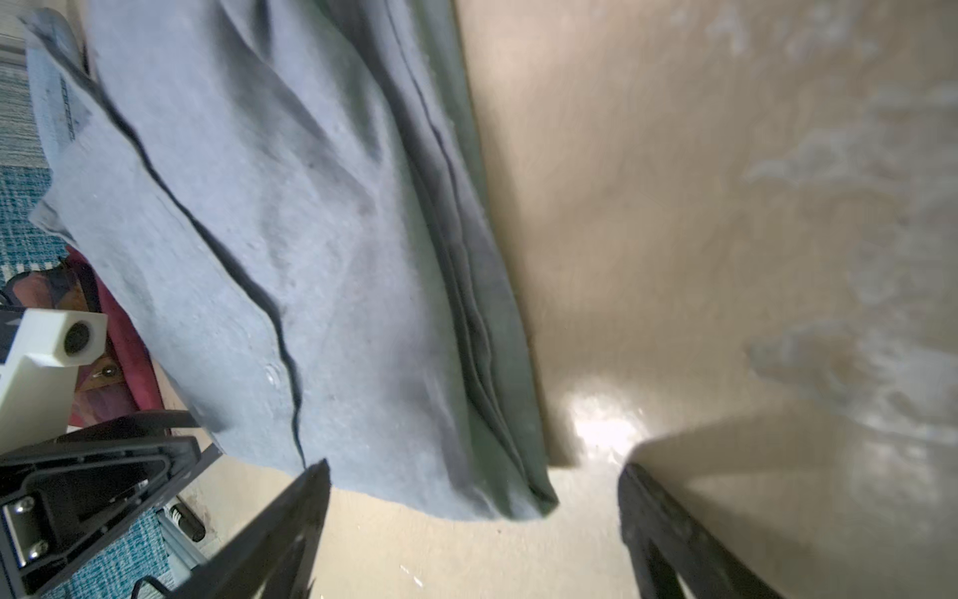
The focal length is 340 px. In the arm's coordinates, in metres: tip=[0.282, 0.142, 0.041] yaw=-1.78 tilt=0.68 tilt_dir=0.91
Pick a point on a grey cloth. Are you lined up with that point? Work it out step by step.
Grey cloth: pixel (267, 194)
Going straight down, the gripper lands at: (501, 455)
Error right in the picture ≈ -0.076 m
Error up in the picture ≈ 0.077 m
Picture right, in the arm's axes = (cos(yaw), sin(yaw)) = (cos(-1.78), sin(-1.78)) = (-0.208, -0.978)
Picture up, in the arm's axes = (-sin(yaw), cos(yaw)) = (0.978, -0.208)
Move = error right · picture right + error up · picture up = -0.076 · (-0.208, -0.978) + 0.077 · (0.978, -0.208) = (0.091, 0.058) m
Goal = tip + move = (0.282, 0.142) + (0.091, 0.058) = (0.373, 0.200) m
Length of the move = √(0.091² + 0.058²) = 0.108 m
Lined up (within 0.02 m)? 0.108 ≥ 0.02, so no
